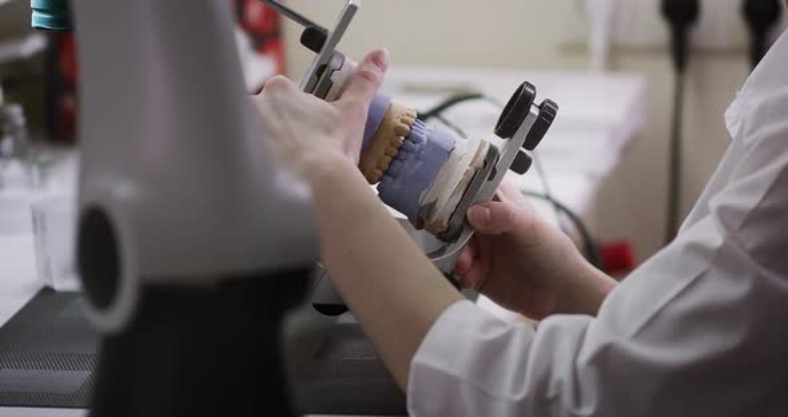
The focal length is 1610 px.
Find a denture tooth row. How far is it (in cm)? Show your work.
Pixel: (387, 142)
Opposite edges: (367, 181), (406, 108)
Size in pixels = √((406 - 367)² + (181 - 108)²) = 83 px
Physical size ≈ 5.3 cm
Distance from the camera = focal length × physical size / size in pixels = 1610 × 5.3 / 83 = 102.8 cm
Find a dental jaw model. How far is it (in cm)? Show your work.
Pixel: (417, 165)
Opposite edges: (369, 114), (457, 205)
Size in pixels = √((457 - 369)² + (205 - 114)²) = 127 px
Physical size ≈ 8.3 cm
Distance from the camera = focal length × physical size / size in pixels = 1610 × 8.3 / 127 = 105.2 cm
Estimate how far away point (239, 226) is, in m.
0.70
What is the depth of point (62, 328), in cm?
114.7
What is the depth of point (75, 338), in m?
1.13
